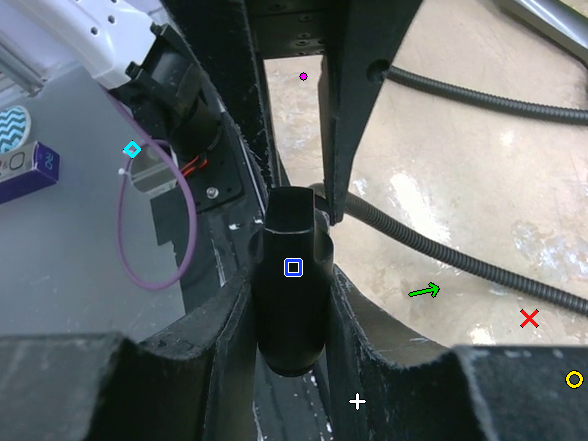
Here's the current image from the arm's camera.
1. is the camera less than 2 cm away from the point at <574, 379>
no
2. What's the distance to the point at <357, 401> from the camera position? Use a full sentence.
The camera is separated from the point at <357, 401> by 6.5 cm.
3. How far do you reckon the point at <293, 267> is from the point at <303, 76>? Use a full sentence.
The point at <293, 267> and the point at <303, 76> are 43.3 cm apart.
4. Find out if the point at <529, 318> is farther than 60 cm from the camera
no
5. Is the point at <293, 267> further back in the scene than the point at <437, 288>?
no
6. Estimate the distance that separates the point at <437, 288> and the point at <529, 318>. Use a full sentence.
The point at <529, 318> lies at a distance from the point at <437, 288> of about 7.7 cm.
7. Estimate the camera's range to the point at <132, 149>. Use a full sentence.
In camera coordinates, the point at <132, 149> has a depth of 51.5 cm.
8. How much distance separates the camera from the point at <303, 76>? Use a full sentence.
The camera is separated from the point at <303, 76> by 49.0 cm.
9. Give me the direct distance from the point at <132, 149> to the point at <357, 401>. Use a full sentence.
The straight-line distance between the point at <132, 149> and the point at <357, 401> is 52.0 cm.
